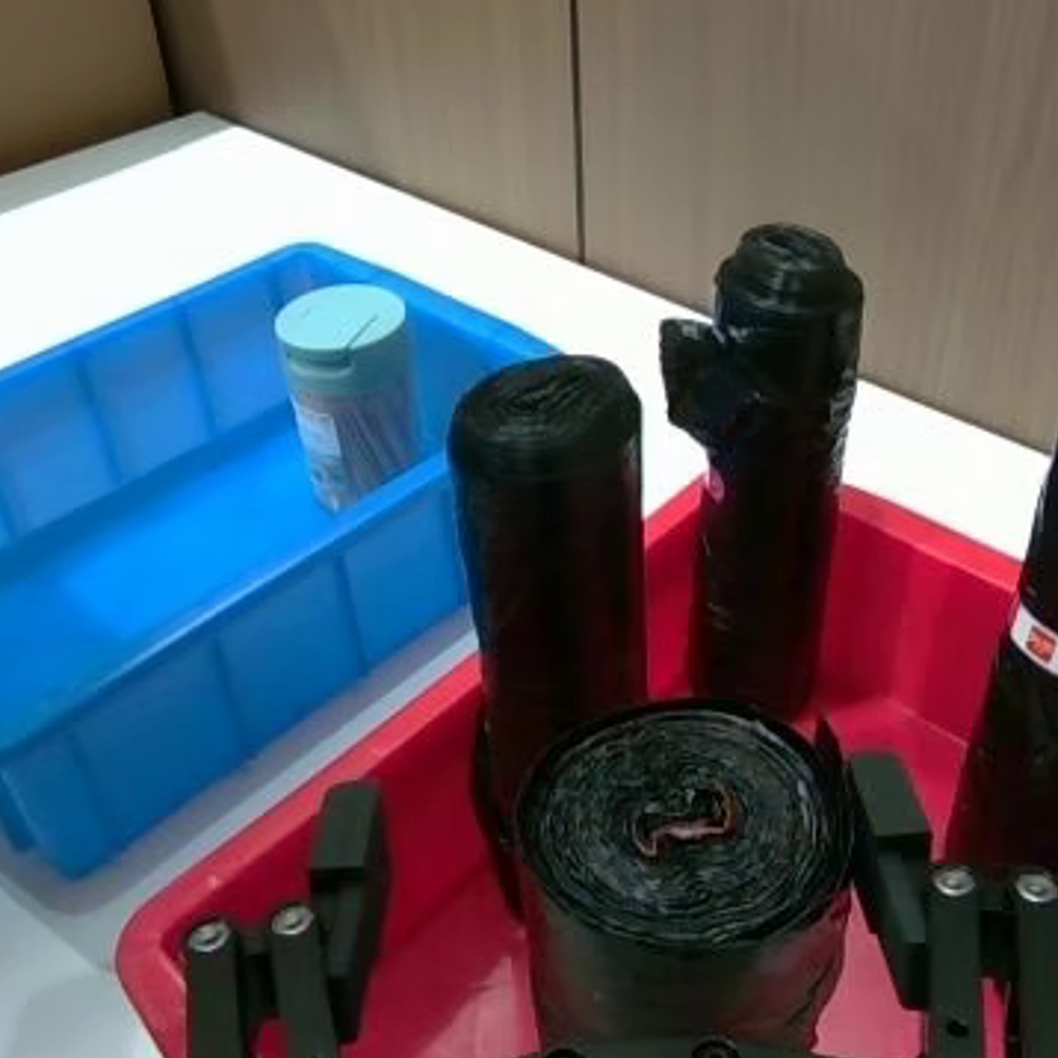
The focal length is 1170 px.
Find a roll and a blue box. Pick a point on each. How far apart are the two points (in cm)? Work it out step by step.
Roll: pixel (684, 834), depth ~ 16.0 cm
Blue box: pixel (78, 562), depth ~ 45.0 cm
Gap across the image ~ 21.1 cm
Depth gap = 45.0 - 16.0 = 29.0 cm
Straight-line distance = sqrt(gap across the image**2 + depth gap**2) = sqrt(21.1**2 + 29.0**2) = 35.9 cm
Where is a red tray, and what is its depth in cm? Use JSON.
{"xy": [920, 598], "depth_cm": 35.6}
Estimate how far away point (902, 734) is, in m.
0.372
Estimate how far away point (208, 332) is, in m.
0.486
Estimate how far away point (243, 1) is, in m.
0.746
